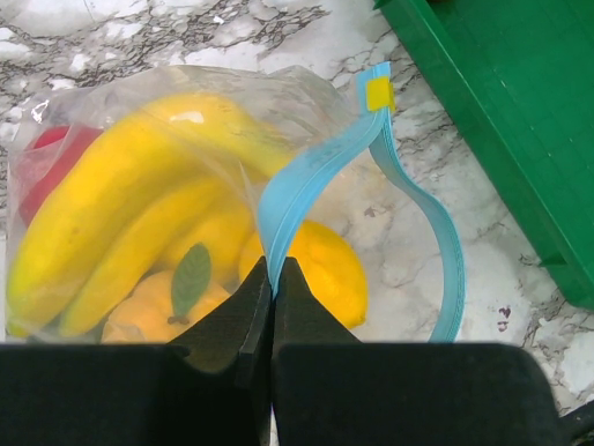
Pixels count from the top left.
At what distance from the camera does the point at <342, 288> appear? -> Roughly 252 millimetres
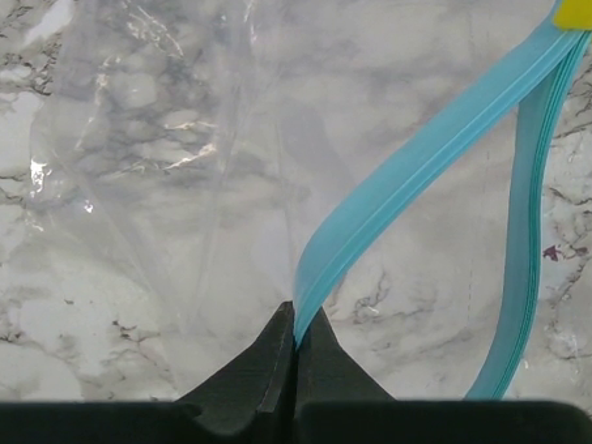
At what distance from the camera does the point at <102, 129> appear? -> Roughly 330 millimetres
